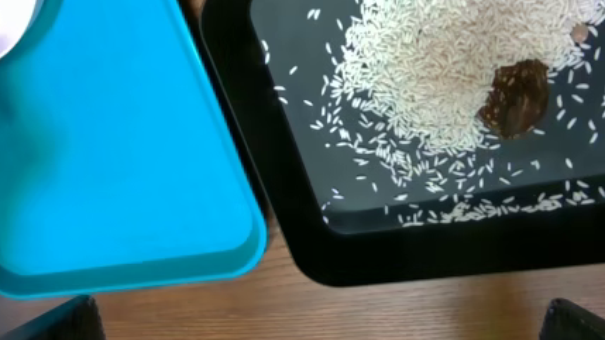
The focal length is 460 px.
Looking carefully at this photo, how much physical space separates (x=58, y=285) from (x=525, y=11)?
0.41 metres

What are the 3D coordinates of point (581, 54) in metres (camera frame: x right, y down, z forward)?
(0.138, -0.057, 0.218)

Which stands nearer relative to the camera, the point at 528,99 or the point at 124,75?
the point at 528,99

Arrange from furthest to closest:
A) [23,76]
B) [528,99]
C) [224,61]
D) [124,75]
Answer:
[23,76] > [124,75] > [224,61] > [528,99]

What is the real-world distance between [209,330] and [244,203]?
14.1cm

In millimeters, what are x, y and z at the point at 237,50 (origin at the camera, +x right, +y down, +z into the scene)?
(-35, -66, 251)

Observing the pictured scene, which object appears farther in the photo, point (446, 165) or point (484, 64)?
point (446, 165)

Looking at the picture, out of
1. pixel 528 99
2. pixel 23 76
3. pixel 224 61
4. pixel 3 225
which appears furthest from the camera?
pixel 3 225

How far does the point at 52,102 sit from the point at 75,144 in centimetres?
3.3

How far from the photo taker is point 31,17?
0.924ft

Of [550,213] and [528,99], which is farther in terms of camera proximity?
[550,213]

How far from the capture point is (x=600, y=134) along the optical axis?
0.770 feet

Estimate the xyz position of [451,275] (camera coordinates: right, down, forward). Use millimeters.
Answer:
(85, 60, 259)

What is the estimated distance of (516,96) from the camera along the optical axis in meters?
0.22

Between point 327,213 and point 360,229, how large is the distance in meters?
0.02

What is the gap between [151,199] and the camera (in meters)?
0.34

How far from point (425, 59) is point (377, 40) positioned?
0.090 ft

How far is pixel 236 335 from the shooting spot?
15.32 inches

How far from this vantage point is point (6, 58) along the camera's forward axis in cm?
31.3

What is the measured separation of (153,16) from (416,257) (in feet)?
0.71

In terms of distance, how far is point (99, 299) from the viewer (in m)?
0.42

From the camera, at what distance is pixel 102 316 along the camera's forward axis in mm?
426

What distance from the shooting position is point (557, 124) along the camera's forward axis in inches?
9.36
